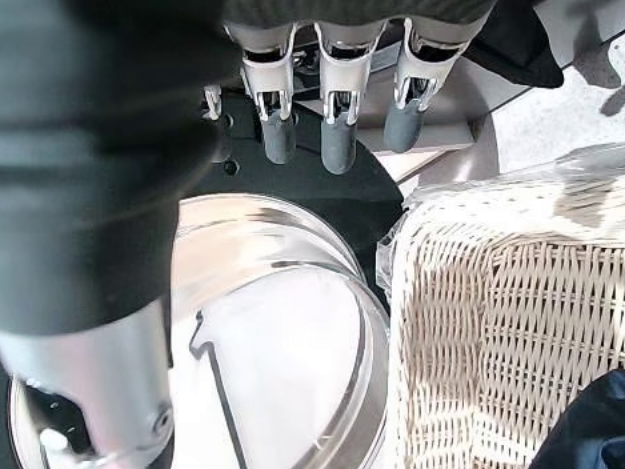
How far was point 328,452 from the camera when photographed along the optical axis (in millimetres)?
410

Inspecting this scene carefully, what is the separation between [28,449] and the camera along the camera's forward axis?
0.237 m

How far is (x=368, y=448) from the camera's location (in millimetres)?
397

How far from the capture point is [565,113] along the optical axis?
0.527 meters

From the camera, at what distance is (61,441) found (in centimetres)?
6.6

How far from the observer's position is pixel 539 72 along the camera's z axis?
1.193ft

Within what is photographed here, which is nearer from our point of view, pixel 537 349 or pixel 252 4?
pixel 252 4

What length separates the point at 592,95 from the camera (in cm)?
50.1

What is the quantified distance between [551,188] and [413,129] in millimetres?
82

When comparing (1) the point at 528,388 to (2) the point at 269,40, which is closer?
(2) the point at 269,40

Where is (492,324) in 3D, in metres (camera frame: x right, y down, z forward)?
(0.126, 0.064, 0.302)

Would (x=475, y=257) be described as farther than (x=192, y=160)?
Yes

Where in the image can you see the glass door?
(267, 364)

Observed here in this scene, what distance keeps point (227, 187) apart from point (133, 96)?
0.745 ft

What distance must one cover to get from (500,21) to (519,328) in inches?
8.64

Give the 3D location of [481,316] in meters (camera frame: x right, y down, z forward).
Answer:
(0.121, 0.059, 0.308)

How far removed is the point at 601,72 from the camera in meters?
0.489

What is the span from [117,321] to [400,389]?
0.261m
